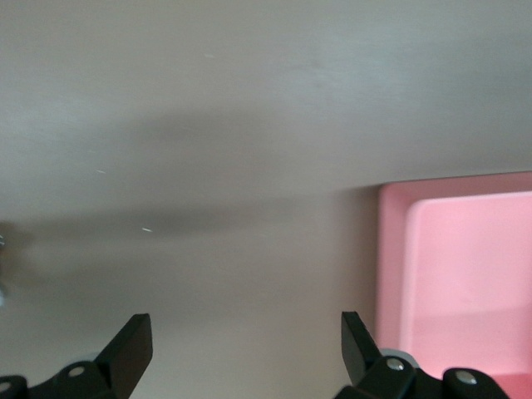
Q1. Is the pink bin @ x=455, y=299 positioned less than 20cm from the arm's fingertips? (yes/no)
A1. No

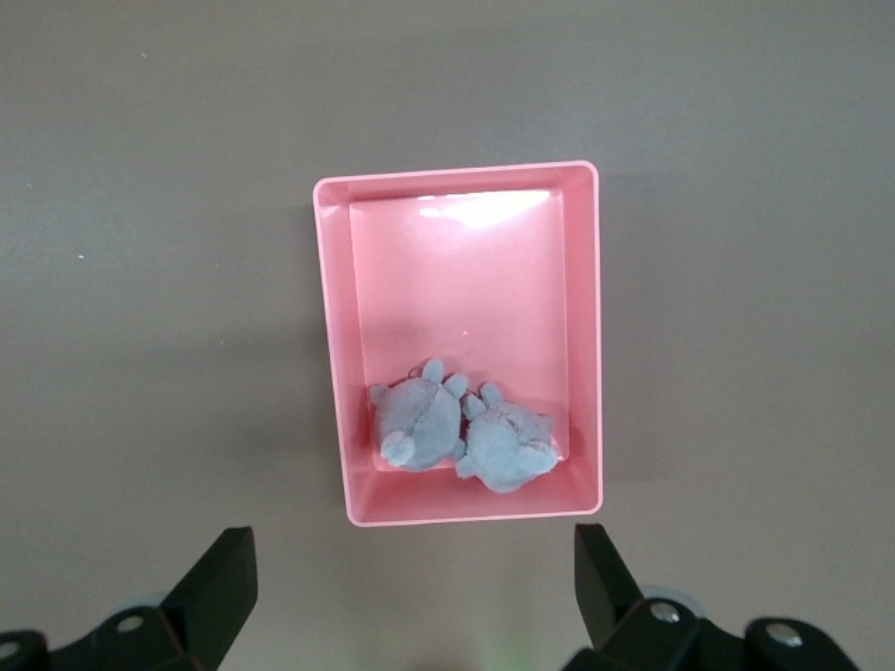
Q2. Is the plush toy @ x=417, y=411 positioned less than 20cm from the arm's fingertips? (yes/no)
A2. No

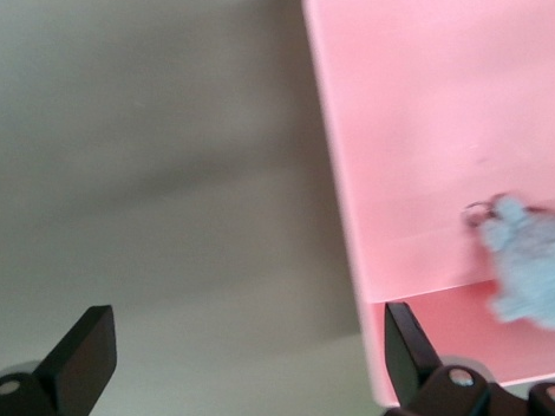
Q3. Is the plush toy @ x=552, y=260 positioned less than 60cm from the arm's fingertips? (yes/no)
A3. Yes

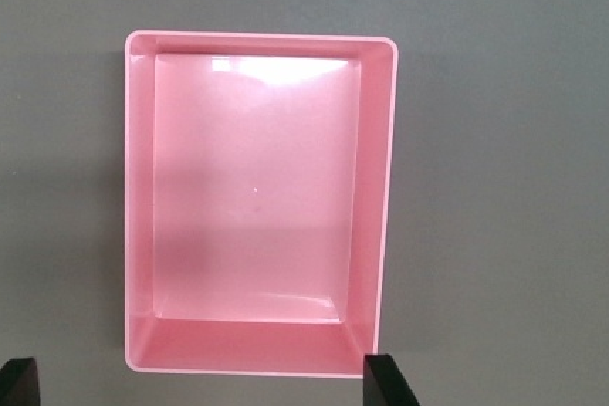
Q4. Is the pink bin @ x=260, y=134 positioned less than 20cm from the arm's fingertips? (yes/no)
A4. No

